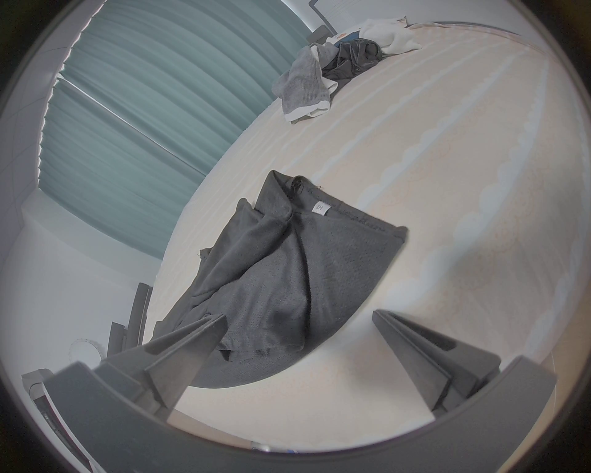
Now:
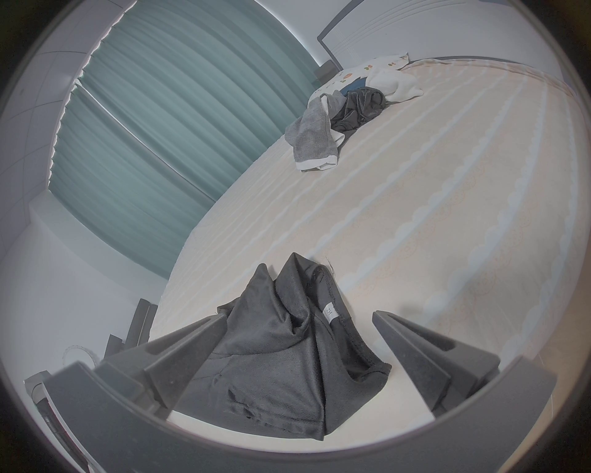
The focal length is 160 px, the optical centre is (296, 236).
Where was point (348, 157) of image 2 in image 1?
[341, 101]
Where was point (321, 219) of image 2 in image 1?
[311, 159]
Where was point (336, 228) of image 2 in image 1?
[329, 163]
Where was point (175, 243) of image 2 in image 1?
[169, 223]
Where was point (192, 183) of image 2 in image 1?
[181, 159]
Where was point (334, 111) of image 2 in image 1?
[325, 59]
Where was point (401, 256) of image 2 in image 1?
[412, 178]
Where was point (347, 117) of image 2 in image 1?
[340, 66]
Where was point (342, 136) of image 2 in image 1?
[334, 84]
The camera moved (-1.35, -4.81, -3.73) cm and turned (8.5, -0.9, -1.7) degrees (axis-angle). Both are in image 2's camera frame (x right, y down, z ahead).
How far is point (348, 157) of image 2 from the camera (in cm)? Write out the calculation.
Match in image 1: (341, 101)
Lens distortion: too large to triangulate
Depth by eye ≈ 32.3 cm
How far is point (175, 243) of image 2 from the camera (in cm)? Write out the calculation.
Match in image 1: (169, 223)
Lens distortion: too large to triangulate
Depth by eye ≈ 177.2 cm
